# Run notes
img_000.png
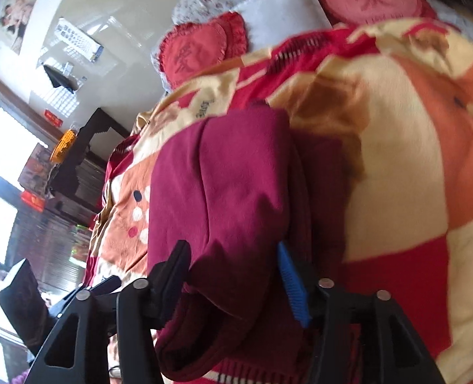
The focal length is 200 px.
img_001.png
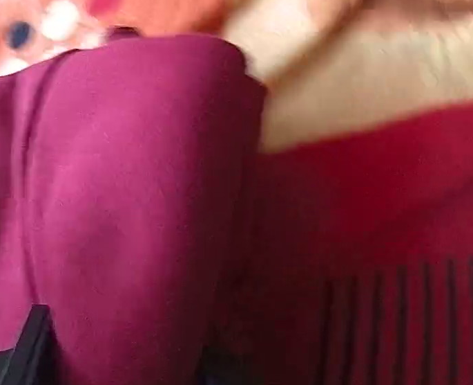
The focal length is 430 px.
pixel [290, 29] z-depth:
19 cm
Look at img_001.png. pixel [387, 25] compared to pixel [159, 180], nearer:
Pixel [159, 180]
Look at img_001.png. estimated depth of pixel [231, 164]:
10 cm
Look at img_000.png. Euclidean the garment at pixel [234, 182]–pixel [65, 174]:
158 cm
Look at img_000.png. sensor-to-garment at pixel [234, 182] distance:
14 cm
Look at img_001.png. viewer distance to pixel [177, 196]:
9 cm
